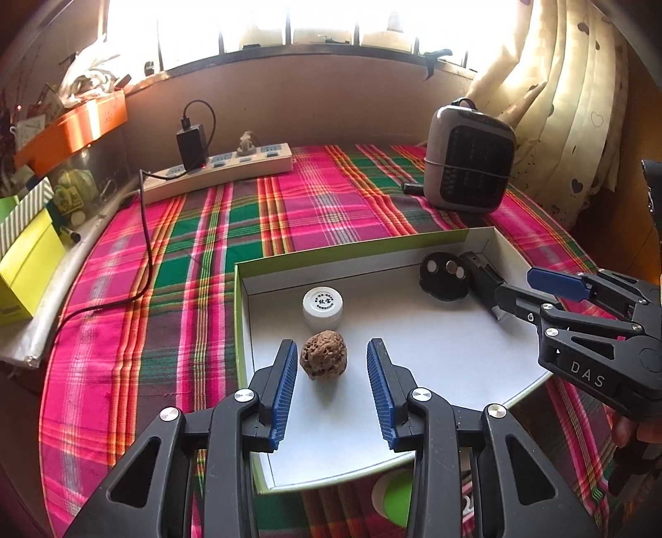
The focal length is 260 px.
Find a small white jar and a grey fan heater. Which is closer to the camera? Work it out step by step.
Small white jar: pixel (323, 306), depth ≈ 16.6 cm
Grey fan heater: pixel (469, 162), depth ≈ 23.7 cm
Compare the depths: 16.6 < 23.7
Closer to the camera: small white jar
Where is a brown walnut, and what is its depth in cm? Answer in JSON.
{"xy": [324, 359], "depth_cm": 13.3}
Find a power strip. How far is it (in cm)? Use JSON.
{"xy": [219, 167], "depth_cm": 32.5}
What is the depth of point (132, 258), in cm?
22.6
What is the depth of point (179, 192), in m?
0.32
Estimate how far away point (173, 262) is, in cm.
22.1
